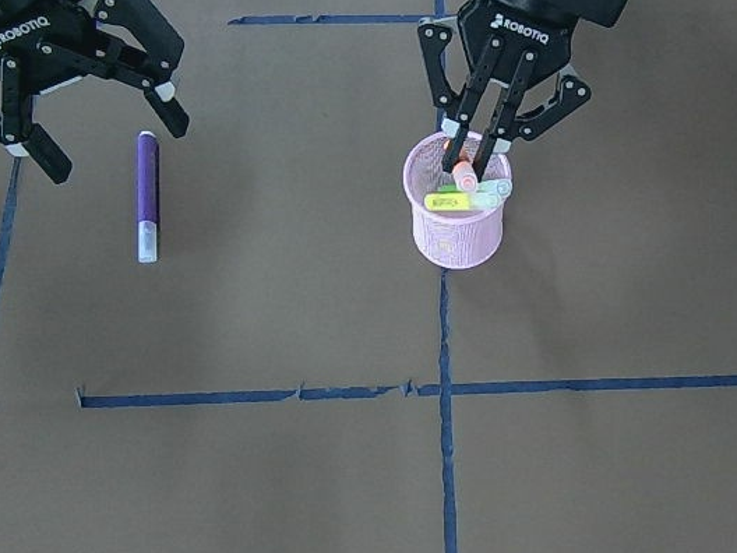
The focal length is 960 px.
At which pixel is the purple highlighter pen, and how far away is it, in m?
(148, 178), 0.895 m
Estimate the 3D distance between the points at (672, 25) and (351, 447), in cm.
54.4
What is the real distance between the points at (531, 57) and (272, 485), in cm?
40.6
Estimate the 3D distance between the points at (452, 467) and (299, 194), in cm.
29.8
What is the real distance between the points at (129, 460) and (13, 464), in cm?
9.3
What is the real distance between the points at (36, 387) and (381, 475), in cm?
30.4
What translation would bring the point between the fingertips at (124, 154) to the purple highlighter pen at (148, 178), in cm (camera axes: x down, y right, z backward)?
-0.9, -7.8, -24.9
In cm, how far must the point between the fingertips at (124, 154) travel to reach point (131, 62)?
6.7
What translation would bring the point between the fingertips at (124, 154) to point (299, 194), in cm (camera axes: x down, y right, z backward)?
0.5, 5.9, -26.3
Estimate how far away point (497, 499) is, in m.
0.80
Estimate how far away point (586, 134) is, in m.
0.94
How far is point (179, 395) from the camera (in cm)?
81.9
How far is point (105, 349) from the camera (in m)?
0.84
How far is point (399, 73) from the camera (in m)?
0.96
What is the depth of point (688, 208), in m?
0.92
